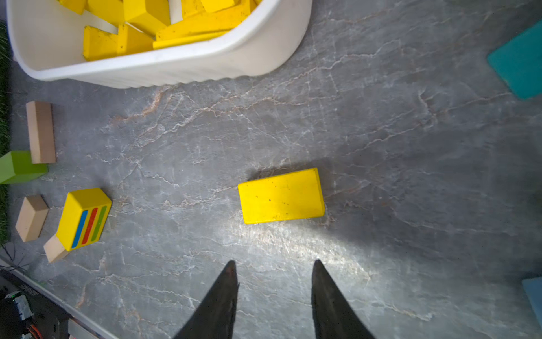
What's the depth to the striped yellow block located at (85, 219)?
Approximately 8.0 inches.
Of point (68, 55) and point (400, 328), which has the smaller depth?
Point (400, 328).
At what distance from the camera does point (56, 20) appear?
Approximately 6.7 inches.
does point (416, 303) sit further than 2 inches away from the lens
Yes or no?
Yes.
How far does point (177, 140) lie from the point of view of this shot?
Approximately 7.2 inches.
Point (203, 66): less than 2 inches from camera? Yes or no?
No.
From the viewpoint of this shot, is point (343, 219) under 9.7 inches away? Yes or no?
Yes.
